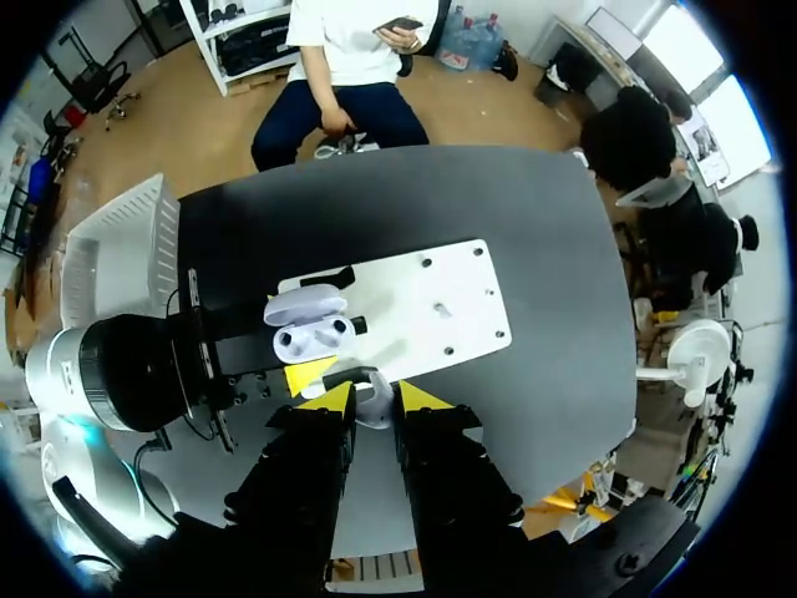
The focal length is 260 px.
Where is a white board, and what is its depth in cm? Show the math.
Pixel: (436, 317)
Edges: (403, 254), (427, 371)
Apparent span = √((427 - 403)² + (371 - 254)²) = 119 px
Actual span ≈ 15.9 cm
Depth = focal length × actual span / apparent span = 260 × 15.9 / 119 = 34.7 cm
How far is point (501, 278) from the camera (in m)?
0.367
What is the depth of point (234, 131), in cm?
117.2
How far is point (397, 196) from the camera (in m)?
0.373
